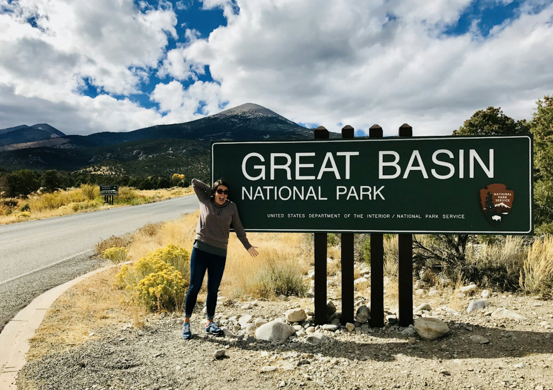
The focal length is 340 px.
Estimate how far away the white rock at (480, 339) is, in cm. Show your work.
Opposite edges: (469, 337), (489, 341)
True size ≈ 22.7 cm
Size in the image = √((489 - 469)² + (341 - 337)²) = 20 px
Depth = focal length × true size / size in the image = 340 × 22.7 / 20 = 385.9 cm
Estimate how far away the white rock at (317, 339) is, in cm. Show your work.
Opposite edges: (305, 338), (327, 338)
True size ≈ 25.3 cm
Size in the image = 327 - 305 = 22 px
Depth = focal length × true size / size in the image = 340 × 25.3 / 22 = 391.0 cm
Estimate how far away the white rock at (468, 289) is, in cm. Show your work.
Opposite edges: (460, 290), (477, 286)
True size ≈ 26.9 cm
Size in the image = √((477 - 460)² + (290 - 286)²) = 17 px
Depth = focal length × true size / size in the image = 340 × 26.9 / 17 = 538.0 cm
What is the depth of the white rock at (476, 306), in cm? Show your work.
Opposite edges: (466, 310), (488, 303)
True size ≈ 30.0 cm
Size in the image = √((488 - 466)² + (310 - 303)²) = 23 px
Depth = focal length × true size / size in the image = 340 × 30.0 / 23 = 443.5 cm
